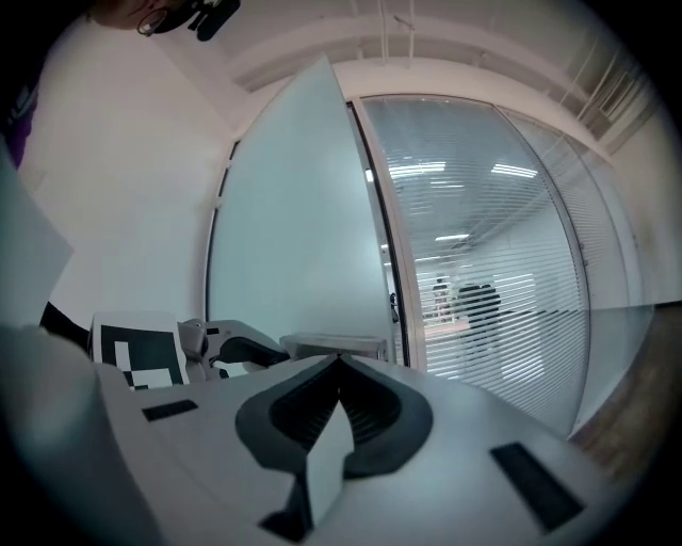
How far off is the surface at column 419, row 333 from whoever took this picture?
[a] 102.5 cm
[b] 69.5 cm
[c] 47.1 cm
c

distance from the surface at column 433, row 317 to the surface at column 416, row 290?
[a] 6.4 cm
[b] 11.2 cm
b

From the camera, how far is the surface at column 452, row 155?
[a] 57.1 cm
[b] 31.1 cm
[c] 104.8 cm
a

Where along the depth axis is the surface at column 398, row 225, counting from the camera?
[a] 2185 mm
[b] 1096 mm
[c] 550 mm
c

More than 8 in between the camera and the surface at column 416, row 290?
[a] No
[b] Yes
b

